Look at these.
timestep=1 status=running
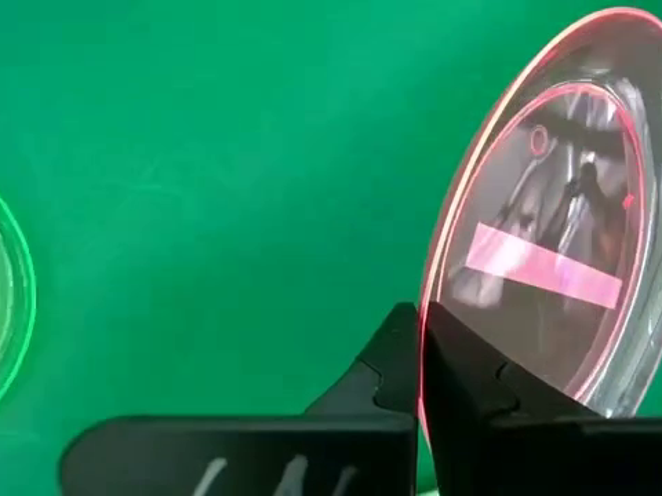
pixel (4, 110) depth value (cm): 21.4
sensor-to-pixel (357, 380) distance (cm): 6.7
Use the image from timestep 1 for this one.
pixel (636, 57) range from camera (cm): 13.5
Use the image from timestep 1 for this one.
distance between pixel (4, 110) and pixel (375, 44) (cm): 19.4
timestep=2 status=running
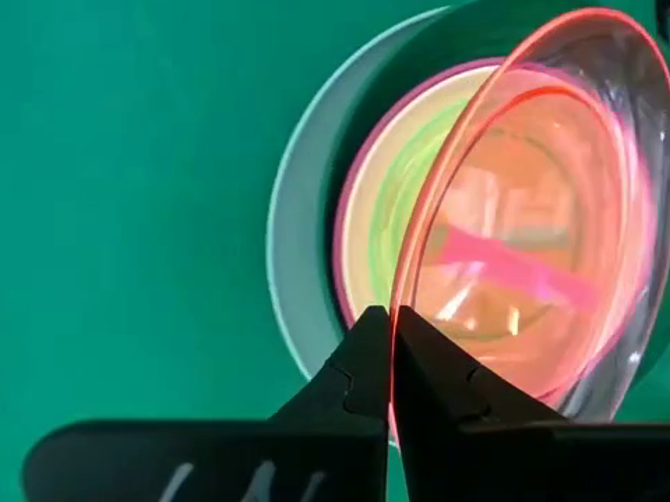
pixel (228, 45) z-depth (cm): 23.5
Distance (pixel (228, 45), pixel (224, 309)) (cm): 13.9
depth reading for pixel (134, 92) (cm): 22.7
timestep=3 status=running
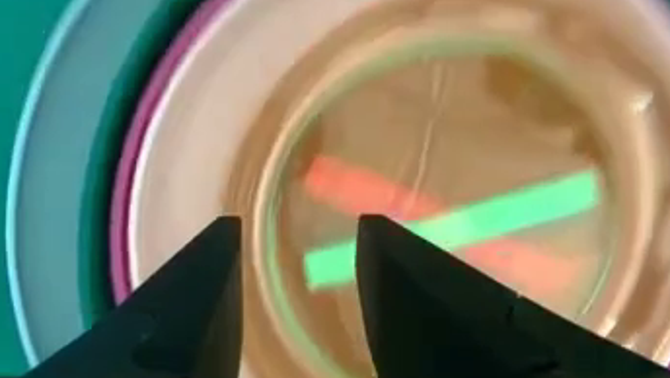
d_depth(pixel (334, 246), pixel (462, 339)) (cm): 13.0
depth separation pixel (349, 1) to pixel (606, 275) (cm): 4.3
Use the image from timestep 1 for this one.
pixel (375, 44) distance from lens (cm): 27.5
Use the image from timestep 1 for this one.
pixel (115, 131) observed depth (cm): 22.8
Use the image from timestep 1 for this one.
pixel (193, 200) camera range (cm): 23.7
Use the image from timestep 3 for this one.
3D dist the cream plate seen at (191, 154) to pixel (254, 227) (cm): 2.9
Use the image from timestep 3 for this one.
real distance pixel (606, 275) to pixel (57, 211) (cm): 17.6
